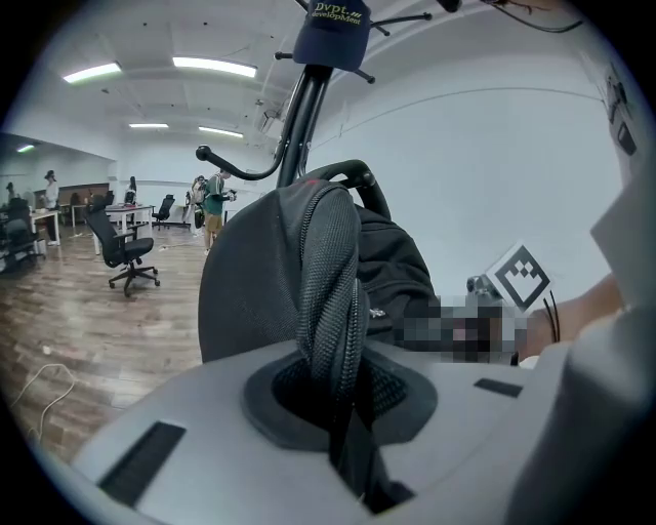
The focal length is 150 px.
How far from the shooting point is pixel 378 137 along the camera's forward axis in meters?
1.161

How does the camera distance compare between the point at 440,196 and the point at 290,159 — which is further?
the point at 440,196

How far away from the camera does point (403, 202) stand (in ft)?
3.386

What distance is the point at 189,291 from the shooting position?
50.51 inches

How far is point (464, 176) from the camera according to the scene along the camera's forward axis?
0.670 metres

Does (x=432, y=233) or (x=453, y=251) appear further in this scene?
(x=432, y=233)

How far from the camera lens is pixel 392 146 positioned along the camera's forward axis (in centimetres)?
106.4

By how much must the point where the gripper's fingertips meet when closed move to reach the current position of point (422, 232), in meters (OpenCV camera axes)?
(0.597, -0.248, 0.817)

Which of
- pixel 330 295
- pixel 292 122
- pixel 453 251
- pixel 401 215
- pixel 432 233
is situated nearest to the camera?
pixel 330 295

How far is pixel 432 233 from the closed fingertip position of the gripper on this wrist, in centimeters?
102.3

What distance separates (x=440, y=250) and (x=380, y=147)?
3.373ft

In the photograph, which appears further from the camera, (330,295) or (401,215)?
(401,215)

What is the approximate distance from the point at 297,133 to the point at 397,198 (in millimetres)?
1067

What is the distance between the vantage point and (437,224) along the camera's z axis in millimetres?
845

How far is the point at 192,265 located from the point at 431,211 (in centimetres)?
285.1

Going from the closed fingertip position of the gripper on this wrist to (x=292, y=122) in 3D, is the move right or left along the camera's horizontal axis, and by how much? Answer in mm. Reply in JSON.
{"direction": "left", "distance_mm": 70}

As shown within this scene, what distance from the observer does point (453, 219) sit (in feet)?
2.493

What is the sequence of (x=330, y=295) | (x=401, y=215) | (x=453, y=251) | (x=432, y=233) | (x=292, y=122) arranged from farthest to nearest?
(x=401, y=215) > (x=432, y=233) > (x=453, y=251) > (x=292, y=122) > (x=330, y=295)

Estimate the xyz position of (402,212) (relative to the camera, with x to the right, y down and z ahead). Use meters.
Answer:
(0.520, -0.359, 1.047)

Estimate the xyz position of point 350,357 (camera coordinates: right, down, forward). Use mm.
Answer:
(10, 51, 74)

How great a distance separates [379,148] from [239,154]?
4097 mm

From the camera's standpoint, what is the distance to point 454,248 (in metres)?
0.765

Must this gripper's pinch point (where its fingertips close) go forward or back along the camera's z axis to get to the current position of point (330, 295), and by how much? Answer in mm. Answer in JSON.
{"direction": "back", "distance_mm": 26}

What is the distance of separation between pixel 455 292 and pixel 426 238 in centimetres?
38.2

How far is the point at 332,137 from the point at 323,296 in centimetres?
236.7

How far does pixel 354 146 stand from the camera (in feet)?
4.694

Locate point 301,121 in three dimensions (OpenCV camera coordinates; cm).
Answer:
(-4.7, -22.6, 19.6)
